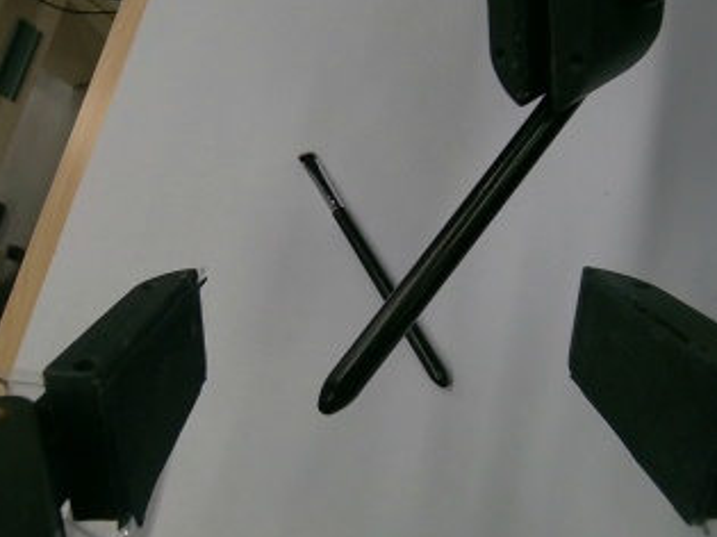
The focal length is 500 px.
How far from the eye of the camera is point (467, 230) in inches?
4.23

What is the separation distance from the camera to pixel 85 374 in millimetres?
62

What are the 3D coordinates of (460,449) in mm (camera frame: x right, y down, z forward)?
(39, 70, 192)

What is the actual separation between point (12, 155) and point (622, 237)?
2384 millimetres

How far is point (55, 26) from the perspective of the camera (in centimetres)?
134.6

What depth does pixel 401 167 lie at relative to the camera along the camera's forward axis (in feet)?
0.81

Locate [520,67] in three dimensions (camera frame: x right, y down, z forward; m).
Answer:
(0.034, -0.043, 0.106)

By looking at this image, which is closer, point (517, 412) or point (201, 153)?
point (517, 412)

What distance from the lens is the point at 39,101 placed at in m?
2.00

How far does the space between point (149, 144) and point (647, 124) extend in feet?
1.06

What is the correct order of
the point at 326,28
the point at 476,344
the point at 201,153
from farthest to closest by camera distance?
the point at 201,153
the point at 326,28
the point at 476,344

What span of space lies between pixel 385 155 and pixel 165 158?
0.599 feet

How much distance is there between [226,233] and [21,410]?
0.24 meters

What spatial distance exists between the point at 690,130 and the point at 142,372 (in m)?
0.20

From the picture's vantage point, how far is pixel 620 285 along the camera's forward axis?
0.284ft

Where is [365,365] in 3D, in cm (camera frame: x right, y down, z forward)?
(0.1, 2.0, 10.3)

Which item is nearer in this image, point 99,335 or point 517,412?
point 99,335

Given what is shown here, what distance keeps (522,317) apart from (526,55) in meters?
0.12

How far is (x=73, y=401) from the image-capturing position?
0.06 m

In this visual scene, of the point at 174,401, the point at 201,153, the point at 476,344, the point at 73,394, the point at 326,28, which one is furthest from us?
the point at 201,153

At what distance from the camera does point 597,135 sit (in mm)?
203

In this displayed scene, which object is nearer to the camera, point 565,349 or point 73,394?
point 73,394

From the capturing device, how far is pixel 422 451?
0.20 metres
